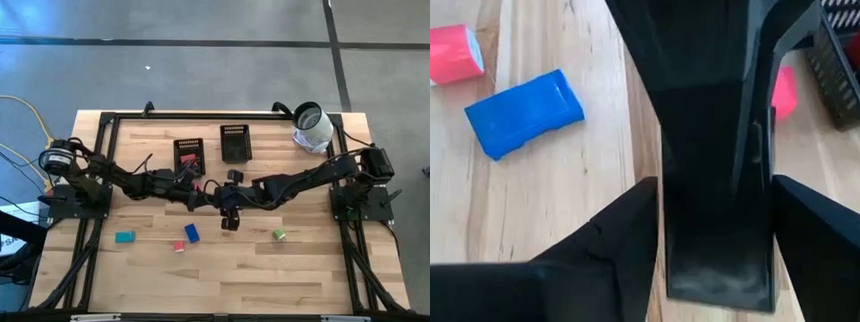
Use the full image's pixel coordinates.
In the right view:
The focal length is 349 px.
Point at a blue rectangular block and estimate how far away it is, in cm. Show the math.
Pixel: (527, 112)
Edges: (476, 135), (573, 90)
Apparent size = sqrt((573 - 476)**2 + (135 - 90)**2) = 107 px
True size ~ 6.2 cm
Distance from the camera = focal length * true size / apparent size = 349 * 6.2 / 107 = 20.2 cm
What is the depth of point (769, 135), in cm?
9.6
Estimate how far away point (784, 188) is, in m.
0.094
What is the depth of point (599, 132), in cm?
23.4
